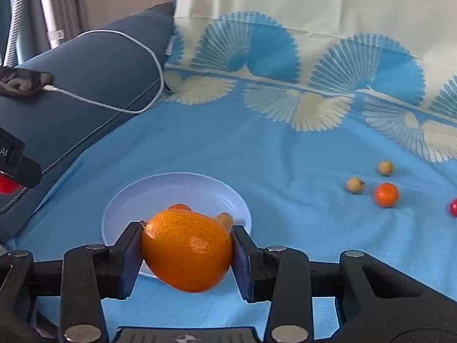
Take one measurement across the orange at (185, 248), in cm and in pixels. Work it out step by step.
Physical span: about 3.0 cm
Opposite edges: (177, 290), (194, 211)
Apparent span = sqrt((194 - 177)^2 + (290 - 211)^2) = 81 px
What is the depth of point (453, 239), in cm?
39.6
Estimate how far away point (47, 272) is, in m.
0.088
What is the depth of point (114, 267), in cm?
9.5
